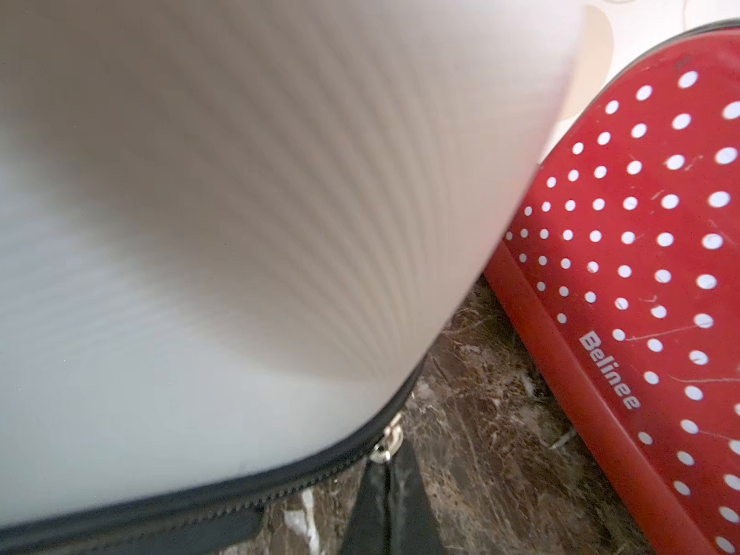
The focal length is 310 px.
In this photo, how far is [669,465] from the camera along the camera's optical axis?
0.153 metres

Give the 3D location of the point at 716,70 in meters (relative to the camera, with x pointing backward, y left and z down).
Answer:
(-0.123, -0.150, -0.084)

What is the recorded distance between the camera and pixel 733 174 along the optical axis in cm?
12.0

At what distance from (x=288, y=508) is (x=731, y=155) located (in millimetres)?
252

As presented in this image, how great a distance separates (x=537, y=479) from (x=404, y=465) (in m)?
0.160

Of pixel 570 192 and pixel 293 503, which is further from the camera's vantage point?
pixel 570 192

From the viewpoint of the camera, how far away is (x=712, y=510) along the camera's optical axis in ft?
0.459

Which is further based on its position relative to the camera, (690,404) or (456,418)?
(456,418)

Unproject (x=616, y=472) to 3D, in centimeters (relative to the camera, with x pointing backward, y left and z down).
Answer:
(-17.3, -14.5, 10.7)

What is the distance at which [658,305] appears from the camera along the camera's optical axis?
0.483 ft

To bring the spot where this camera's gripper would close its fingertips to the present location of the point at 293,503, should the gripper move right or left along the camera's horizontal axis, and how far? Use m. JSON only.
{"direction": "left", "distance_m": 0.046}

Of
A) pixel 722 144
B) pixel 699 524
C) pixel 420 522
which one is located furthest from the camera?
pixel 699 524

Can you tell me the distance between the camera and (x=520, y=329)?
220mm

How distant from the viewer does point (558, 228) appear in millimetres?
193

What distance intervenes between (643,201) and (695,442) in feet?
0.372

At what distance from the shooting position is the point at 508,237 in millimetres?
232

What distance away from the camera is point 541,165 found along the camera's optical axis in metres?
0.203

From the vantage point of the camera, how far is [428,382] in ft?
0.682

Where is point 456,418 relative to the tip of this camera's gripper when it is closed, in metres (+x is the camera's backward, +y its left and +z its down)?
(-0.103, -0.050, 0.035)

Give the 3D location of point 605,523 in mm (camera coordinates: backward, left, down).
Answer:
(-178, -142, 138)

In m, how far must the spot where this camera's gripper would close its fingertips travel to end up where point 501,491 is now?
0.130

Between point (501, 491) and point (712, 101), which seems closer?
point (712, 101)

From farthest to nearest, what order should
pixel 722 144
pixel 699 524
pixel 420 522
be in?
pixel 699 524 > pixel 722 144 > pixel 420 522

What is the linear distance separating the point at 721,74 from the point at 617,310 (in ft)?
0.353

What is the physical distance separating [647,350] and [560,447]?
0.277 feet

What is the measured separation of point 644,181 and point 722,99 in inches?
1.50

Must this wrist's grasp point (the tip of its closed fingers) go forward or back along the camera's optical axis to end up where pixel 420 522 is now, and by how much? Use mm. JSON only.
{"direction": "back", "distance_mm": 33}
